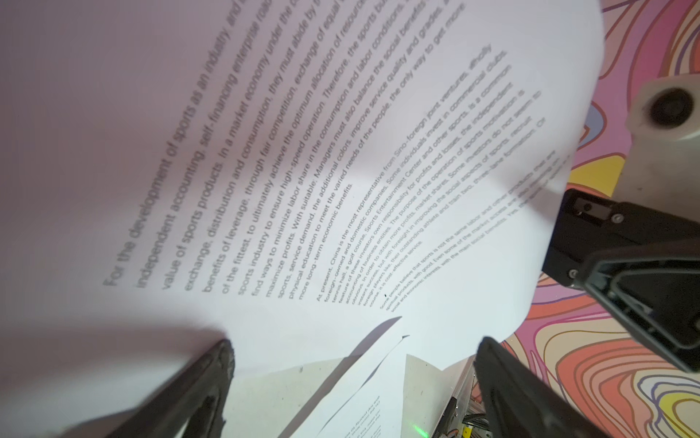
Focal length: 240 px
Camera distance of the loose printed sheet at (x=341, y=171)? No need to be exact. 11 centimeters
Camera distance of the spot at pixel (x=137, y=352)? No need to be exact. 7 centimeters
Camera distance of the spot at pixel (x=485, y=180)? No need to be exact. 15 centimeters
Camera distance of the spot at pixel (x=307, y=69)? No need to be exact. 9 centimeters
